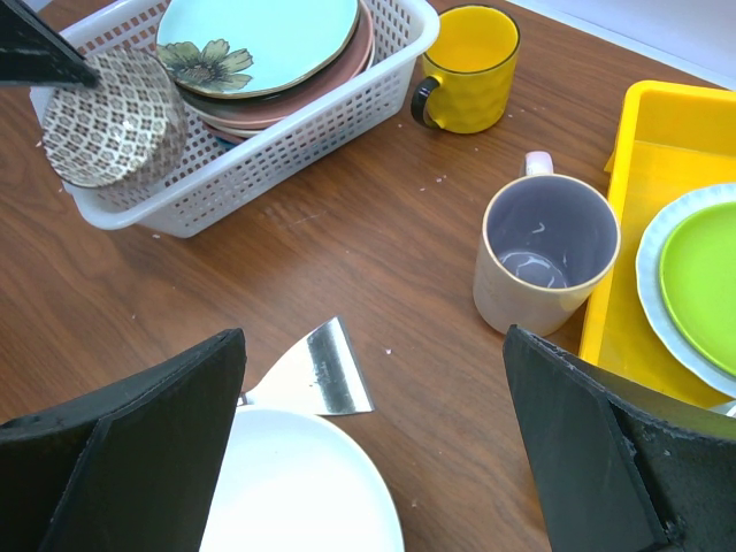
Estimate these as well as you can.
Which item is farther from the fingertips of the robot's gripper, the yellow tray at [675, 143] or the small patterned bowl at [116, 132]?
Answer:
yellow tray
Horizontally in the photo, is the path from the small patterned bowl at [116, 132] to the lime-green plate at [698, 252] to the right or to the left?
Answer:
right
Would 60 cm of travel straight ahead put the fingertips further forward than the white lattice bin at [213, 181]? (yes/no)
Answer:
yes
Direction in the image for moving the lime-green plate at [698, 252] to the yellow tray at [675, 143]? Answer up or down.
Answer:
up
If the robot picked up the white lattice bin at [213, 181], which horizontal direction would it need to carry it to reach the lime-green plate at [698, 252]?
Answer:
right
